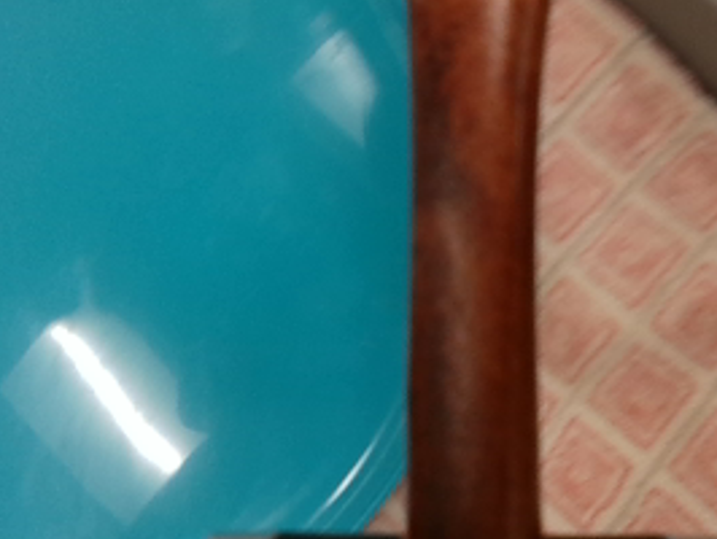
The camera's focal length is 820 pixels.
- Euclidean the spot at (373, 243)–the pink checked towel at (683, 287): 6.9 cm
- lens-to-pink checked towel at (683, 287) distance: 17.8 cm
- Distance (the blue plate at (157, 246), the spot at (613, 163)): 10.4 cm
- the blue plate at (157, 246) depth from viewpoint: 18.8 cm
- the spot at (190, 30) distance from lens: 19.0 cm
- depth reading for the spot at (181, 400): 18.5 cm
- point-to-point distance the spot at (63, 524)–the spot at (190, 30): 11.3 cm
